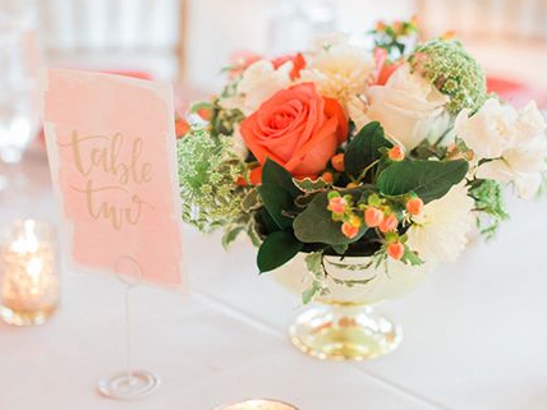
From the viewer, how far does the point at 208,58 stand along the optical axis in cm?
384

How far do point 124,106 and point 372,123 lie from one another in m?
0.21

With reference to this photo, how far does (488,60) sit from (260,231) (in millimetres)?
2422

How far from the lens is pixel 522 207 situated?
1332mm

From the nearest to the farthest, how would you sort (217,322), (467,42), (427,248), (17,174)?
(427,248)
(217,322)
(17,174)
(467,42)

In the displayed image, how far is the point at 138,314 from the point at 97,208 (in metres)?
0.21

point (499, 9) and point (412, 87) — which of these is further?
point (499, 9)

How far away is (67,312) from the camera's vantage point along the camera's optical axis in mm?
1048

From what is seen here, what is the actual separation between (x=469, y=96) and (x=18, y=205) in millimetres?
688

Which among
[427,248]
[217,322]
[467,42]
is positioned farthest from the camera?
[467,42]

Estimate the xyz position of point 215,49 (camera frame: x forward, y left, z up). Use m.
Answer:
(3.85, 0.23, 0.61)

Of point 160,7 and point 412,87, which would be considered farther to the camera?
point 160,7

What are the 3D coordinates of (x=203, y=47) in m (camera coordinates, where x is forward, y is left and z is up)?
(3.87, 0.27, 0.61)

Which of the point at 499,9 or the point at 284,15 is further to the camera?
the point at 499,9

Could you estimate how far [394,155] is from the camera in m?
0.80

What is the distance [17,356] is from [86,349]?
0.21 ft

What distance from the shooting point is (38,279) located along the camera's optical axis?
1022mm

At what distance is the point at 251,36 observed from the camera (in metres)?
3.78

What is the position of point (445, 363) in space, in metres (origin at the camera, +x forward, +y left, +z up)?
(0.95, -0.17, -0.15)

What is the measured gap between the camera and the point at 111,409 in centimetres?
88

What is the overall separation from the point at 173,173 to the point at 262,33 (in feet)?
9.88

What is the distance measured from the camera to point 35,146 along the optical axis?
1.43 m

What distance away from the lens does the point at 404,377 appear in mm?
924
